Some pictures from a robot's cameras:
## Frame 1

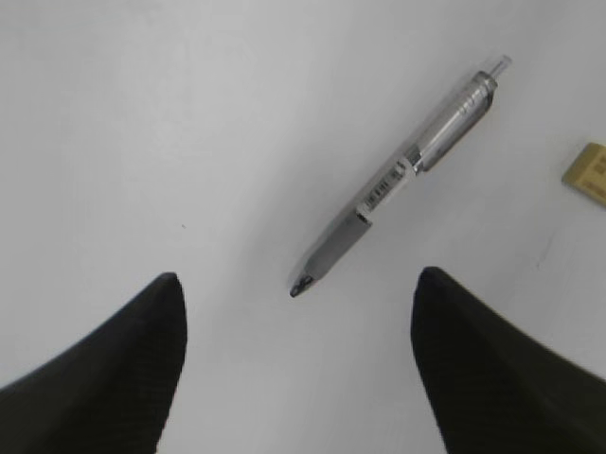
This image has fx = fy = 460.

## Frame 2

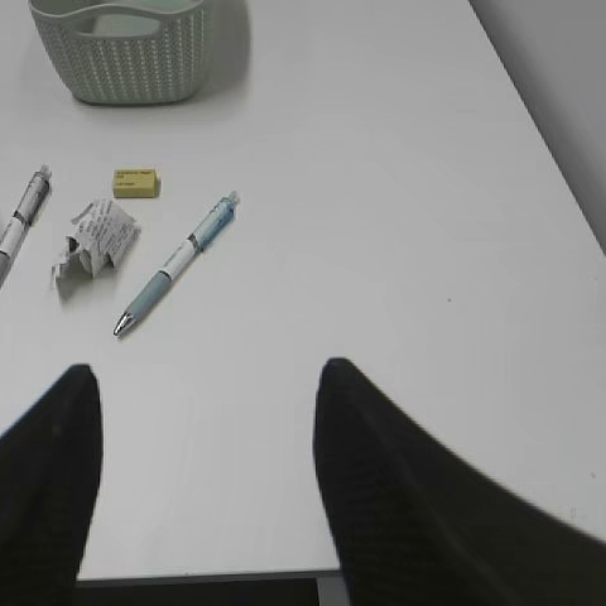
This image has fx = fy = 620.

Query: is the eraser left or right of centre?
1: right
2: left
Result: 2: left
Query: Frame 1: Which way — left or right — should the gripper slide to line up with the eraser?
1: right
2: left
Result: 1: right
